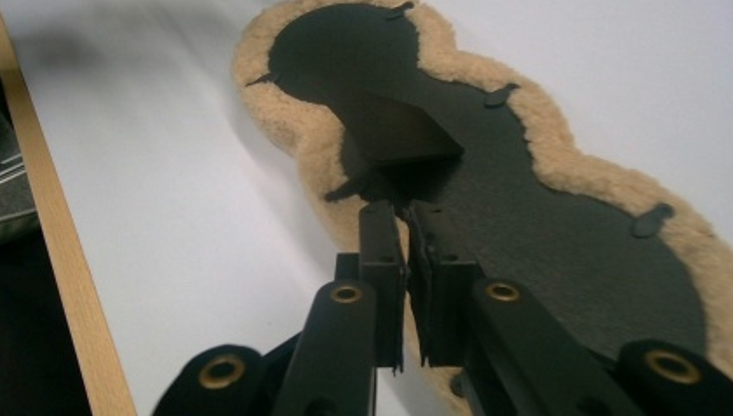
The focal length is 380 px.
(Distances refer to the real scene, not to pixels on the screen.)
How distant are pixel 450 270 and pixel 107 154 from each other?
235 millimetres

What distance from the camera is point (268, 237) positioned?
194 millimetres

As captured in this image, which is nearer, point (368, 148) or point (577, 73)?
point (368, 148)

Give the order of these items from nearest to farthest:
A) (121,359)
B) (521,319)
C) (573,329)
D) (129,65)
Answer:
1. (521,319)
2. (573,329)
3. (121,359)
4. (129,65)

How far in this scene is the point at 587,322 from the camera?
0.444 ft

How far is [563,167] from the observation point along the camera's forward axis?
0.545ft

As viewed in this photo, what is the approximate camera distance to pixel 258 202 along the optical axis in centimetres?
20.4

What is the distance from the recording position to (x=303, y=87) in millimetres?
205

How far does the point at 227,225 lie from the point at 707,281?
0.210 m

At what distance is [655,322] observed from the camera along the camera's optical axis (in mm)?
136

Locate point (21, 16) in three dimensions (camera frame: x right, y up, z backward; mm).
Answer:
(-271, 151, -297)

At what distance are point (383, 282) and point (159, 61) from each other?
0.270 meters

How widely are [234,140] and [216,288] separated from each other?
0.092 meters

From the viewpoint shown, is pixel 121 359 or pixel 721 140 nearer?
pixel 121 359

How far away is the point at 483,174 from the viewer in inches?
6.79

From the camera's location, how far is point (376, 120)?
18.5 centimetres

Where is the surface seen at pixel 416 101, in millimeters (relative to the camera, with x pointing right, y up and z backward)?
(26, 56, -198)

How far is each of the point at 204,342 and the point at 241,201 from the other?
74mm

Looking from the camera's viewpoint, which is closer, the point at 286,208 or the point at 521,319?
the point at 521,319

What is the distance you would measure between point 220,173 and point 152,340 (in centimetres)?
9.3

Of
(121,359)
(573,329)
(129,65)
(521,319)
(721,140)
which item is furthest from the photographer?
(129,65)

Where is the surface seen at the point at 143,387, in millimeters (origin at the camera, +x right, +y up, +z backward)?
(-96, -77, -161)

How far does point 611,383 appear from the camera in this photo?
4.8 cm
